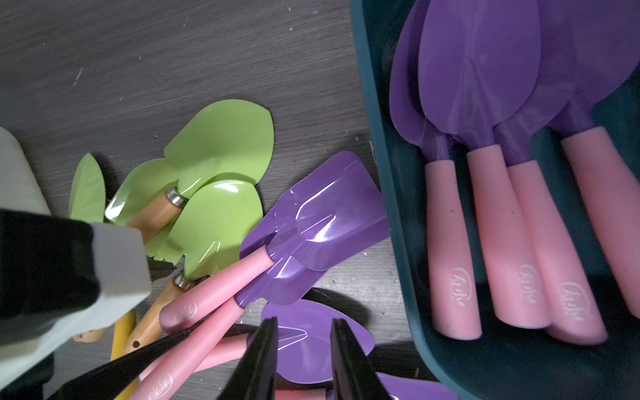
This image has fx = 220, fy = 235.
My fingers vs the dark teal storage box at column 381, row 173: how far apart, left to right? Round it.
Answer: 4cm right.
Would the hand remain short of the dark teal storage box at column 381, row 173 following a 2cm forward move along its axis? Return a boolean.
Answer: True
I need to know whether the purple blade at column 312, row 357 is less than 17cm from the hand's fingertips. Return a boolean.
Answer: True
In this wrist-cam shot, should you move up or down to point straight at the dark teal storage box at column 381, row 173?
Answer: Up.
